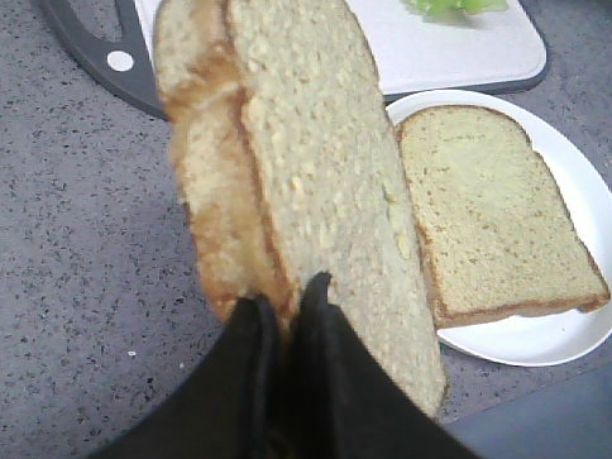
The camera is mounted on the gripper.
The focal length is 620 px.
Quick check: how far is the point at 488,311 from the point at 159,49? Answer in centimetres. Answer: Approx. 26.1 cm
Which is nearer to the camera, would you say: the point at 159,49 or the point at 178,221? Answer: The point at 159,49
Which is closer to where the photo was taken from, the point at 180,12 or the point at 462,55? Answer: The point at 180,12
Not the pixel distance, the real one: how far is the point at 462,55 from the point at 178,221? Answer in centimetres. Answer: Approx. 25.2 cm
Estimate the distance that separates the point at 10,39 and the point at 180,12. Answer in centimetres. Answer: Approx. 28.6 cm
